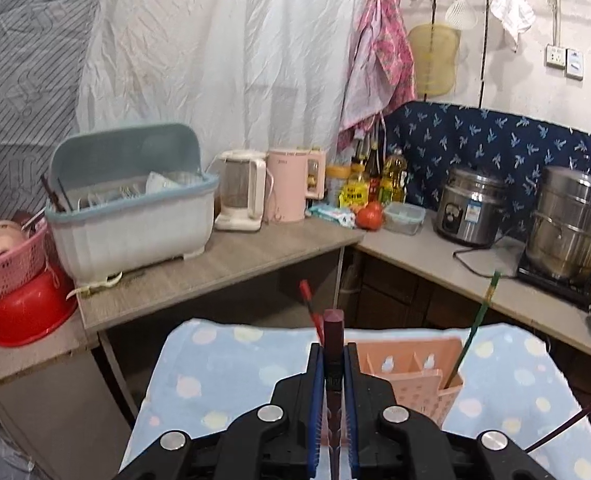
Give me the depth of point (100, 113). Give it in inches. ~27.4 in
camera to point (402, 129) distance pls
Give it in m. ~1.427 m
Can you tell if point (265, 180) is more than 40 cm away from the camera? yep
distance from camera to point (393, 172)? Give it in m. ~1.237 m
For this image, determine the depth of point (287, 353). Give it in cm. ~52.7 cm
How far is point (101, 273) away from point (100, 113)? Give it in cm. ~43.8 cm
